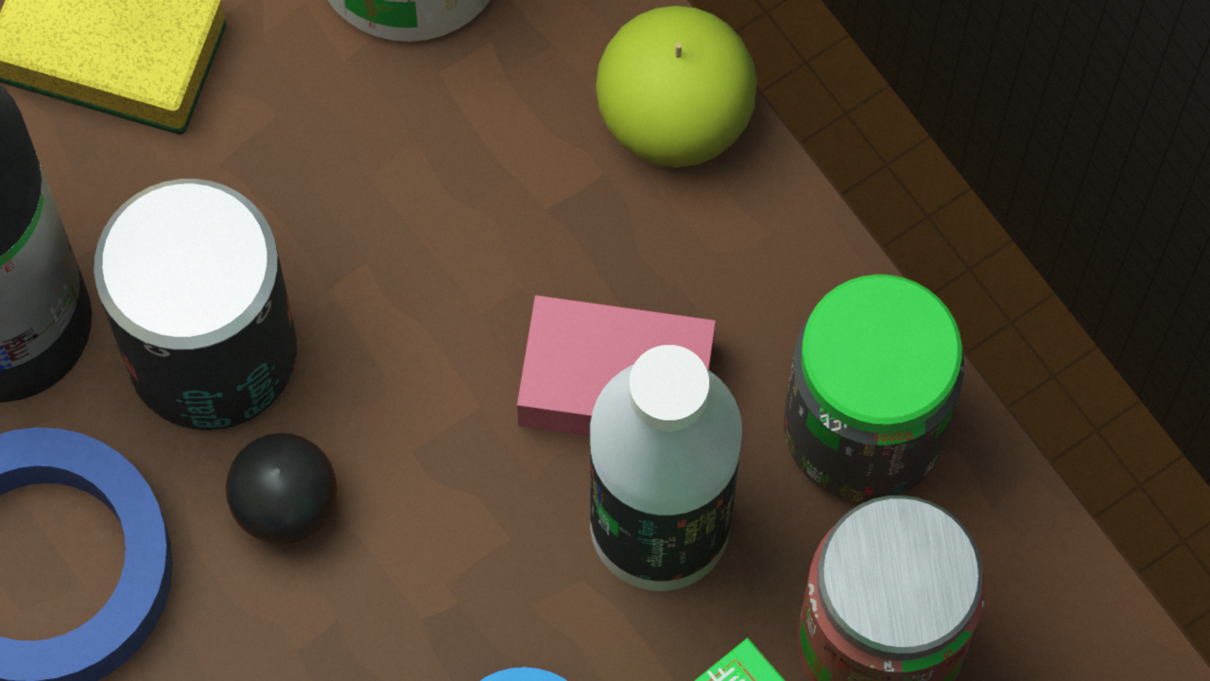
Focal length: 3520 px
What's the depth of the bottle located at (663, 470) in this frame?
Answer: 1.35 m
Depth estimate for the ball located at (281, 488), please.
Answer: 1.45 m
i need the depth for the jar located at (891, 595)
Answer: 1.37 m
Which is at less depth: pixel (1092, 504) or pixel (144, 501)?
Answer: pixel (144, 501)
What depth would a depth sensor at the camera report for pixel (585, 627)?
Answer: 1.48 m
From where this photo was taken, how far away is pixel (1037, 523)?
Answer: 1.49 m
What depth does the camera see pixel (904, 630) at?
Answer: 1.37 m
